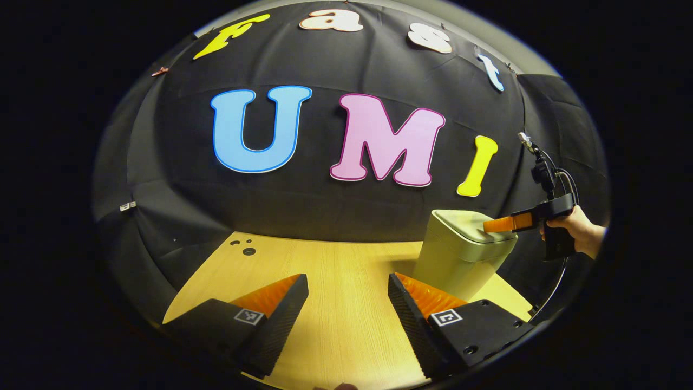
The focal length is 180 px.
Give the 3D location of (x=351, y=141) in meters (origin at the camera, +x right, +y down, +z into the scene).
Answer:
(0.012, -0.190, 0.471)

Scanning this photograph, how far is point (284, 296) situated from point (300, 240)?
0.590m

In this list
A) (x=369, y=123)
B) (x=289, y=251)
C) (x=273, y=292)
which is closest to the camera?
(x=273, y=292)

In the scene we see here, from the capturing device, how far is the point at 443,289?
30.1cm

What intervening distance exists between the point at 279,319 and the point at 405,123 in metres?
0.562

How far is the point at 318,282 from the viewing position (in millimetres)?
453

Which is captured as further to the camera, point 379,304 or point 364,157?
point 364,157

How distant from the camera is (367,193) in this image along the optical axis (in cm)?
55.4

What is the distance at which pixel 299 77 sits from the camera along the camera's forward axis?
1.211ft

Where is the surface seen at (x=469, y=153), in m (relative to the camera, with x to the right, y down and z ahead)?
(0.460, -0.201, 0.515)

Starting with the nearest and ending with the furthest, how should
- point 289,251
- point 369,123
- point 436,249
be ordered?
point 436,249
point 369,123
point 289,251

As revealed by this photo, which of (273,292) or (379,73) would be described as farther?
(379,73)

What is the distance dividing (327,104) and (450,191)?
54.0 centimetres

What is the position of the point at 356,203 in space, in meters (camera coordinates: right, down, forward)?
(0.030, 0.015, 0.571)

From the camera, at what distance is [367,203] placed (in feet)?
1.881

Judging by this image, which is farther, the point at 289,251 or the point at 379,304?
the point at 289,251

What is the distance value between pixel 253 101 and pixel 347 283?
680 mm

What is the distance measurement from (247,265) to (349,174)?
0.474 metres

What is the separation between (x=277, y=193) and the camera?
0.517m

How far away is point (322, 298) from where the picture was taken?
15.50 inches

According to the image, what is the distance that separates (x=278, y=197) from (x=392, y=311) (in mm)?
512

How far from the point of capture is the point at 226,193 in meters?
0.487

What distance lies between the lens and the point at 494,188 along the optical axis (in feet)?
1.968
